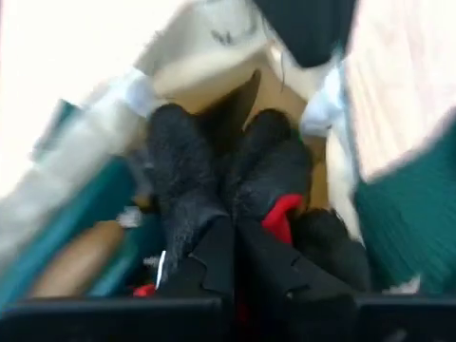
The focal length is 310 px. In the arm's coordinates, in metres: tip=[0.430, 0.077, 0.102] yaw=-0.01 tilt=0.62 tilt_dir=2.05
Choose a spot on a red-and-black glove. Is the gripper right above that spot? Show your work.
Red-and-black glove: pixel (209, 171)
Where the gripper would land: (267, 229)
Offset right in the image: about -0.006 m
Offset up in the image: about 0.020 m
Image right, in the arm's axes = (cos(yaw), sin(yaw)) = (cos(-0.01), sin(-0.01)) = (1.000, -0.010)
Image up, in the arm's axes = (-sin(yaw), cos(yaw)) = (0.010, 1.000)
Move = offset right * image right + offset up * image up = -0.006 * (1.000, -0.010) + 0.020 * (0.010, 1.000) = (-0.006, 0.020) m
Goal = tip + move = (0.430, 0.077) + (-0.006, 0.020) = (0.424, 0.097) m
Length of the move = sqrt((-0.006)^2 + 0.020^2) = 0.021 m
Lined up (within 0.02 m)? 0.021 >= 0.02, so no
